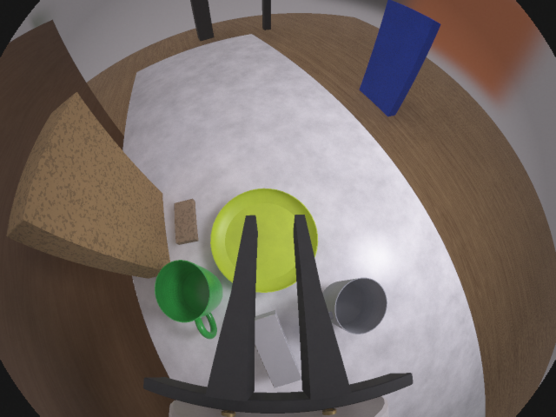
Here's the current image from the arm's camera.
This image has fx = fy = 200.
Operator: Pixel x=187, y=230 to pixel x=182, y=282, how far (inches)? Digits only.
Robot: 3.4
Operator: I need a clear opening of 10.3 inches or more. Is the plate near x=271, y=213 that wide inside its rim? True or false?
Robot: False.
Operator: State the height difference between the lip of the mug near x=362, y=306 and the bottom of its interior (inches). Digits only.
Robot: 2.9
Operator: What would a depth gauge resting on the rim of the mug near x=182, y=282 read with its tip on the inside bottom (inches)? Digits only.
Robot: 3.0
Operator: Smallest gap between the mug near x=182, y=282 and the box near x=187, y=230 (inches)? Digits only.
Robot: 1.9
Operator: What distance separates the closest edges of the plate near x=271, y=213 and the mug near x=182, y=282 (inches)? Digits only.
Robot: 0.4
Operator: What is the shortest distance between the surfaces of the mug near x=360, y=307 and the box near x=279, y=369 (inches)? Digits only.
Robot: 1.2
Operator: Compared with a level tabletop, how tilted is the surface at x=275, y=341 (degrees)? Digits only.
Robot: 0
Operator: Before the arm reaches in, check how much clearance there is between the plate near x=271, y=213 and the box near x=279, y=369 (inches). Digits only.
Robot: 1.1
